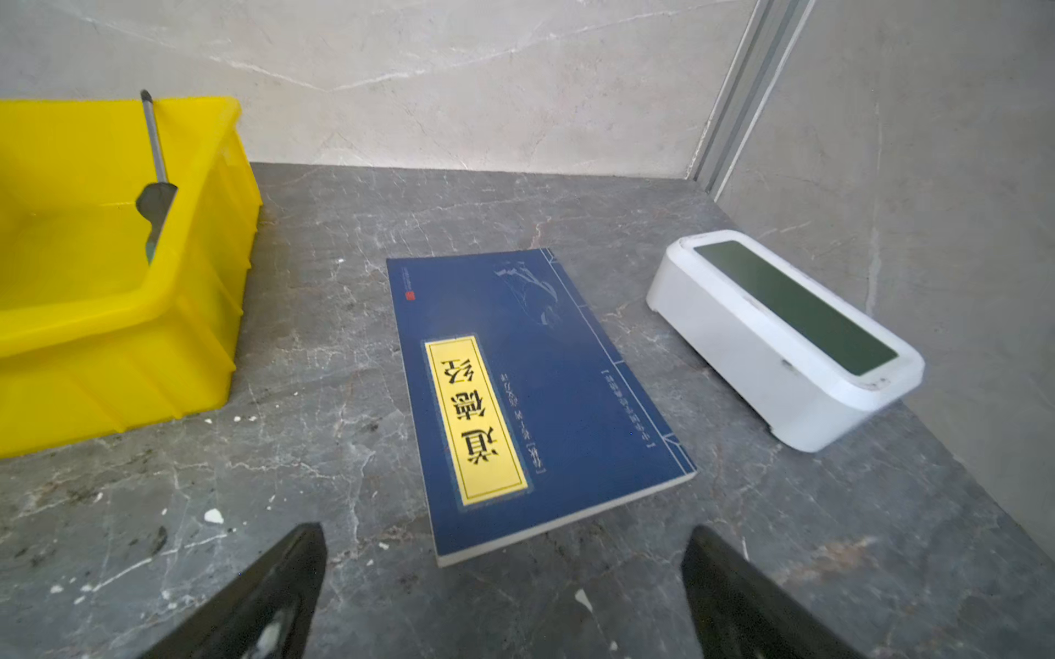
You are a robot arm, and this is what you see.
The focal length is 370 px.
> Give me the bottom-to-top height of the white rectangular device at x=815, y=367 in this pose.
It's 1.9 inches tall.
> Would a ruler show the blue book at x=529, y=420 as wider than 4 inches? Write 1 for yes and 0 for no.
1
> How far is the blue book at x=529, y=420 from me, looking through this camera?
Close to 7.7 inches.
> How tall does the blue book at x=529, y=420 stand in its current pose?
It stands 0.6 inches high.
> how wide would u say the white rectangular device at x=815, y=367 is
Somewhere near 3.4 inches.
